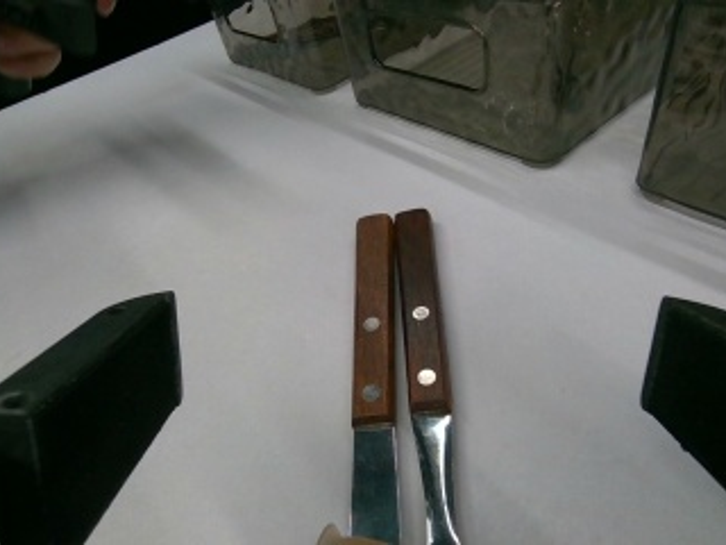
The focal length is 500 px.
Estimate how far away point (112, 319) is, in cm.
7.9
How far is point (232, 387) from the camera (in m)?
0.181
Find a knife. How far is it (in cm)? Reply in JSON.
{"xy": [429, 380], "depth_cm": 15.4}
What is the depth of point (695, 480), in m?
0.126
